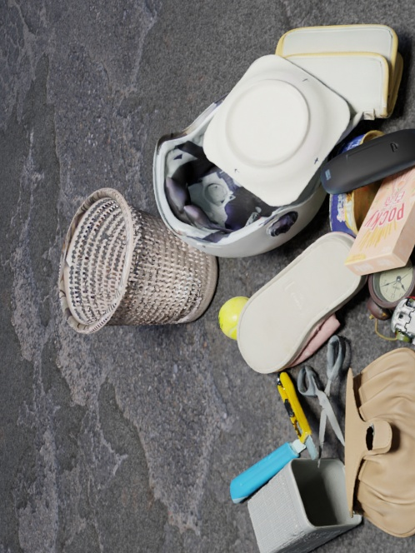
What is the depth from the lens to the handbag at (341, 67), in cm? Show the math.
Edges: (275, 54), (400, 54)
True size across the view ≈ 16.0 cm
Size in pixels = 400 - 275 = 125 px
Focal length ≈ 760 px
Depth = focal length * true size / size in pixels = 760 * 16.0 / 125 = 97.3 cm
